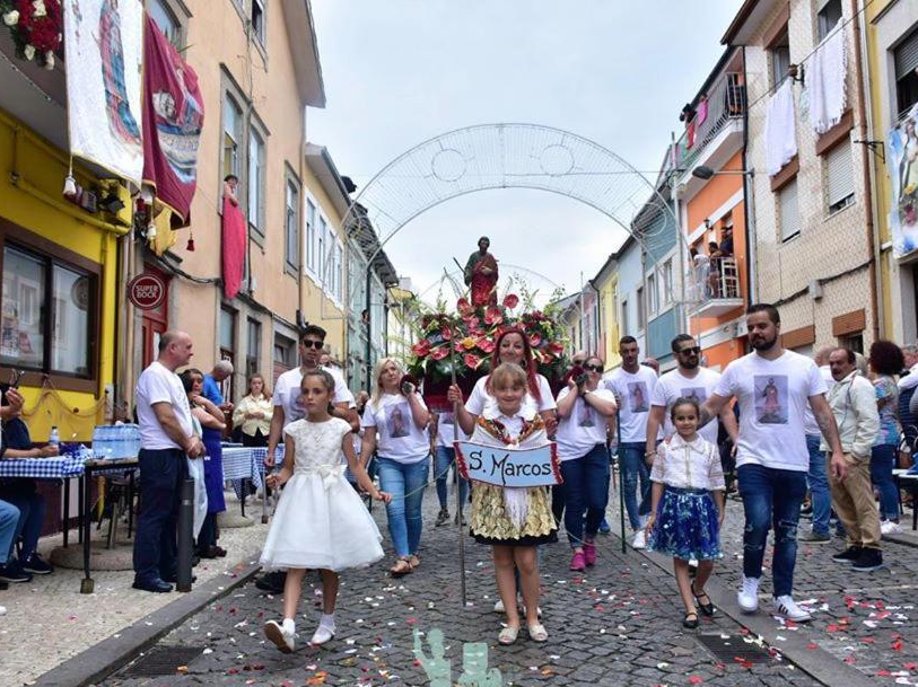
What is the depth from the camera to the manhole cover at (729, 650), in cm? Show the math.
Edge pixels: (697, 635), (772, 658)
Actual size across the line of sight ≈ 42.1 cm
Apparent size = sqrt((772 - 697)^2 + (658 - 635)^2) = 78 px
Focal length ≈ 860 px
Depth = focal length * actual size / apparent size = 860 * 42.1 / 78 = 464.2 cm
